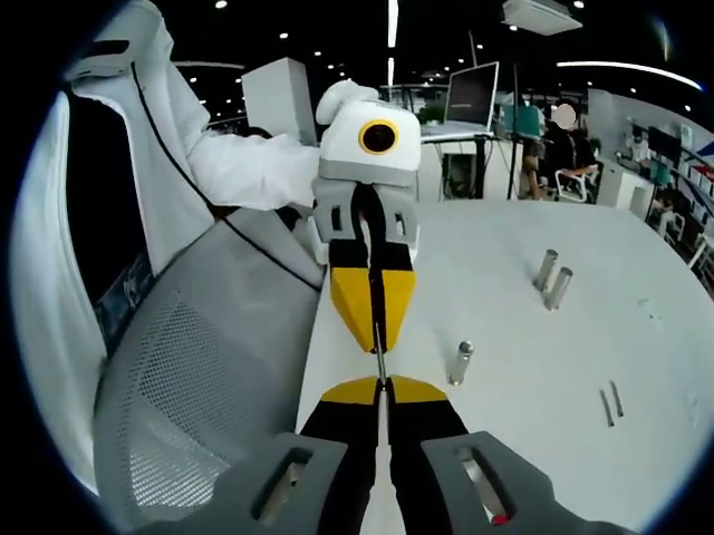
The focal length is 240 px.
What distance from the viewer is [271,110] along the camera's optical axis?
3.60 metres

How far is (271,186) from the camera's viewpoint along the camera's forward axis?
25.9 centimetres

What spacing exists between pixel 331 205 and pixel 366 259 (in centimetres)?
5.1

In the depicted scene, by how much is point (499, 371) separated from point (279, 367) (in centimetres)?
26.5

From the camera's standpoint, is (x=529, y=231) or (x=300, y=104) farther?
(x=300, y=104)

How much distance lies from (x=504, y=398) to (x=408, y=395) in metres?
0.18

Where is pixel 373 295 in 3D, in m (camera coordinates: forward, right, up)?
(0.137, 0.001, -0.014)

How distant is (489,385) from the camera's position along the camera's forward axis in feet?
0.68

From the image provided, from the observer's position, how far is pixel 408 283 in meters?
0.14

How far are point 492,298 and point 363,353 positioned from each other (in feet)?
0.64

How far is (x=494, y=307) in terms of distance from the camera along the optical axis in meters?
0.29

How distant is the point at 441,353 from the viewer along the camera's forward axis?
0.820ft

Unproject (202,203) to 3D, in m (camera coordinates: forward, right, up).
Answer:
(0.226, -0.206, 0.085)

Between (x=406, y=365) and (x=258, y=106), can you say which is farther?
(x=258, y=106)

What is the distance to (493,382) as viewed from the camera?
0.683ft

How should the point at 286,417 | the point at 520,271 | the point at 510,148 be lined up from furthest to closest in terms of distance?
the point at 510,148 → the point at 520,271 → the point at 286,417

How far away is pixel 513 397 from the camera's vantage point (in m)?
0.19
